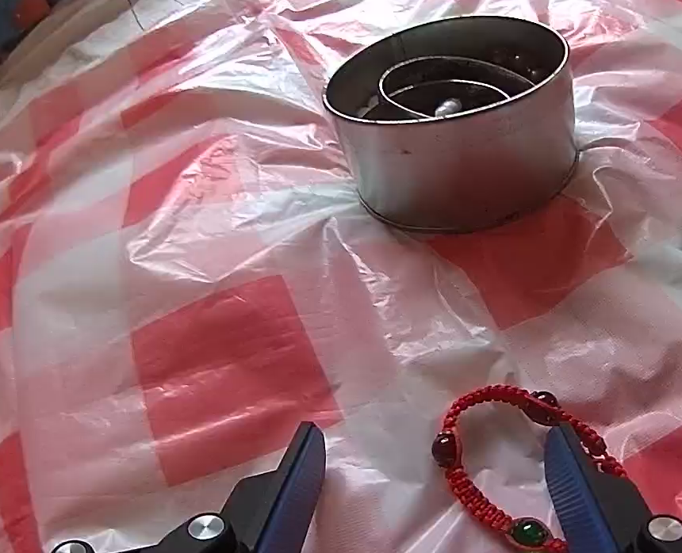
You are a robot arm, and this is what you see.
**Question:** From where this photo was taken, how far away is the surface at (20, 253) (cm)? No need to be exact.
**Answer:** Roughly 20 centimetres.

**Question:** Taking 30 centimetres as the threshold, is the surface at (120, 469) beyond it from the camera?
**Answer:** no

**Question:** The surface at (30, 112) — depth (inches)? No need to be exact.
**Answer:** 15 inches, roughly.

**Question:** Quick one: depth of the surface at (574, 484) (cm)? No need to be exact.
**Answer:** Approximately 8 centimetres.

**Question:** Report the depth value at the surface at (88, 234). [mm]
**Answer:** Its depth is about 190 millimetres.

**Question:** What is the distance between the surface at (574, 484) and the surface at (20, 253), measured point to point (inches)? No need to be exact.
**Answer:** About 9 inches apart.

